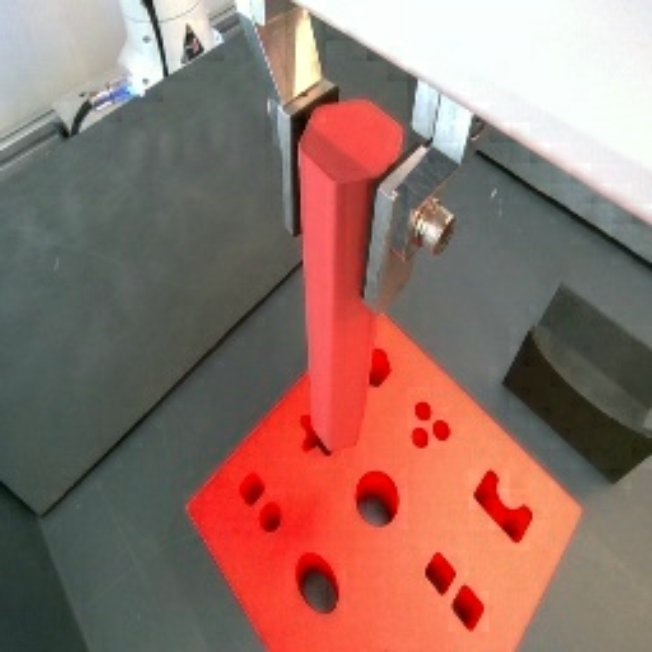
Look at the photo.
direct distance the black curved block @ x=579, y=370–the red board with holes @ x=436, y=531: 9.0 in.
